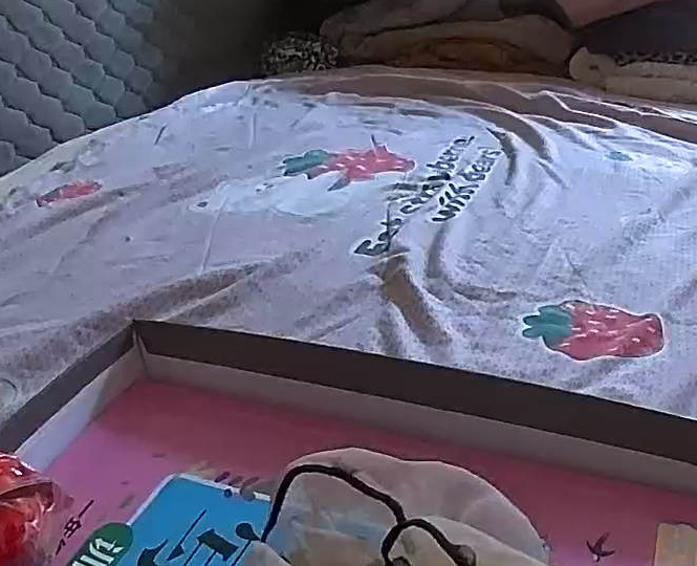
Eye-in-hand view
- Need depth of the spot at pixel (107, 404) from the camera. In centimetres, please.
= 28.0
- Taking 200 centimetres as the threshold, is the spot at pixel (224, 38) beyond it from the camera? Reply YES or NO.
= NO.
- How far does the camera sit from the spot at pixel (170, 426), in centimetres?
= 26.2
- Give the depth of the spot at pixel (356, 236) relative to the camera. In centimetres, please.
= 41.3
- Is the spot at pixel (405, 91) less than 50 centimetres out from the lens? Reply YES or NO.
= NO.
